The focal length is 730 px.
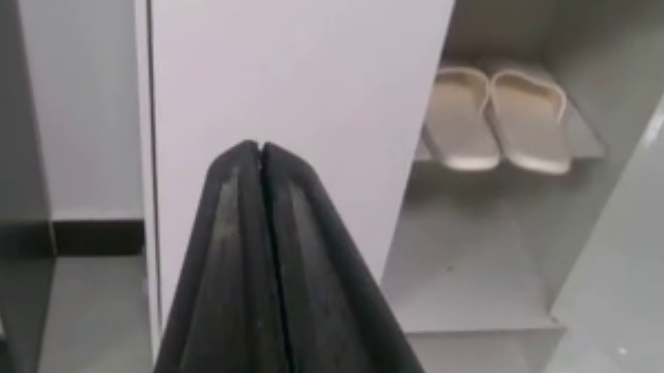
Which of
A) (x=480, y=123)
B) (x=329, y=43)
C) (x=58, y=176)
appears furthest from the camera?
(x=58, y=176)

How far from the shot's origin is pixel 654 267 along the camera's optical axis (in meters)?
0.91

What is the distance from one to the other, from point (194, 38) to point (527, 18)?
543mm

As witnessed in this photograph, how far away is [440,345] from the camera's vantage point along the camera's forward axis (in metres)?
1.11

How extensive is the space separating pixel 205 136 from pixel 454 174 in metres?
0.58

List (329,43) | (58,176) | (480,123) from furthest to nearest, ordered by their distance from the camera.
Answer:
1. (58,176)
2. (480,123)
3. (329,43)

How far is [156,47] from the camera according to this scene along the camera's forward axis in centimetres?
64.6

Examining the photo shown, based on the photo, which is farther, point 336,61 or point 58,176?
point 58,176

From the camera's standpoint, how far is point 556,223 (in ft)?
3.38

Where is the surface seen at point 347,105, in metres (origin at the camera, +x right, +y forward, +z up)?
(0.010, 0.732, 0.080)

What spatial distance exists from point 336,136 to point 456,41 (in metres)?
0.34

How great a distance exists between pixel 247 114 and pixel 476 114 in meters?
0.33

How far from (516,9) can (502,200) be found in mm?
300

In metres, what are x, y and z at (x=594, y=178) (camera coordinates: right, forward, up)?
(0.306, 0.943, 0.009)

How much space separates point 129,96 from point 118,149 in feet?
0.33

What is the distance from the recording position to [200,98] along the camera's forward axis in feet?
2.27

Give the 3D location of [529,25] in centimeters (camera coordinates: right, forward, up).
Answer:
(25.5, 103.9, 21.5)

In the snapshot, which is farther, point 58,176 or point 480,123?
point 58,176

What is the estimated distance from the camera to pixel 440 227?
3.693ft

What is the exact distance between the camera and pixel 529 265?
1.10 m

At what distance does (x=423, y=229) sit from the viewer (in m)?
1.12

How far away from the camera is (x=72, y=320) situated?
42.50 inches
